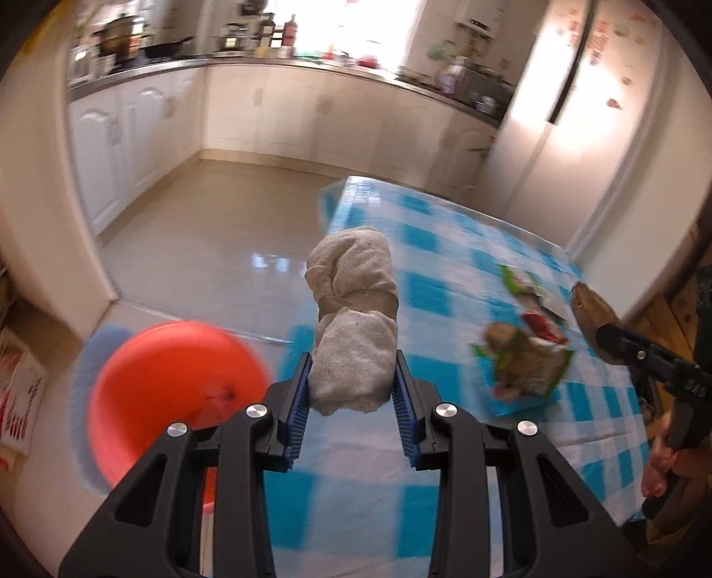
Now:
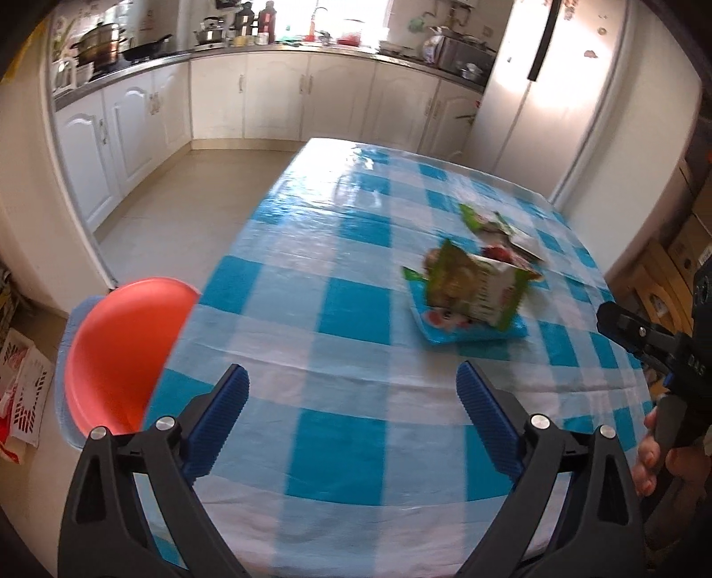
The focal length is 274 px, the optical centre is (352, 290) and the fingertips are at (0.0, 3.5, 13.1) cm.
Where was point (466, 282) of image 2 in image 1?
[527, 364]
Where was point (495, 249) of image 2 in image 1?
[534, 316]
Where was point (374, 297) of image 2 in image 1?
[445, 373]
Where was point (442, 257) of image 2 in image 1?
[511, 343]
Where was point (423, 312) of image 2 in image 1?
[489, 387]
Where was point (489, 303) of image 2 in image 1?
[541, 379]
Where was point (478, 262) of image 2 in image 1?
[537, 346]
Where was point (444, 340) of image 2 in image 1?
[506, 412]
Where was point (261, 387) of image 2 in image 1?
[364, 471]
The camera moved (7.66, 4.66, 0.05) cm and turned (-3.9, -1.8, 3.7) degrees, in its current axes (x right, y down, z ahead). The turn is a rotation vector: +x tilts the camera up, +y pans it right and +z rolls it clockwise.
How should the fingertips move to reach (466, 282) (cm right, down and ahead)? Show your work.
Match in image 1: (527, 364)
Lens distortion: too large to triangulate
Depth ≈ 19.7 cm
Right of the camera ≈ 8.8 cm
Down from the camera ≈ -0.6 cm
Offset = (right, down, depth) - fingertips = (8.8, -0.6, 19.7) - (0.0, 3.5, 13.1) = (8.8, -4.1, 6.6) cm
Between the fingers? no
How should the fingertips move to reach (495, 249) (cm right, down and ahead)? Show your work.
Match in image 1: (534, 316)
Lens distortion: too large to triangulate
Depth ≈ 29.2 cm
Right of the camera ≈ 17.1 cm
Down from the camera ≈ -4.9 cm
Offset = (right, down, depth) - fingertips = (17.1, -4.9, 29.2) - (0.0, 3.5, 13.1) = (17.1, -8.4, 16.1) cm
Between the fingers? no
